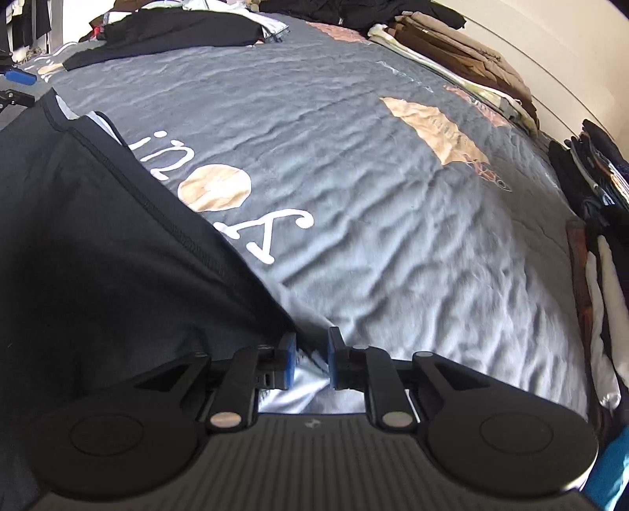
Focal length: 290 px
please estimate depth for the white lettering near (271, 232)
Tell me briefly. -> About 21.8 centimeters.
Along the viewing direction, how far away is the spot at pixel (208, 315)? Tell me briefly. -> 13.7 centimeters, roughly.
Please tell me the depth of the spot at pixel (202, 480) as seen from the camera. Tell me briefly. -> 3.9 centimeters from the camera.
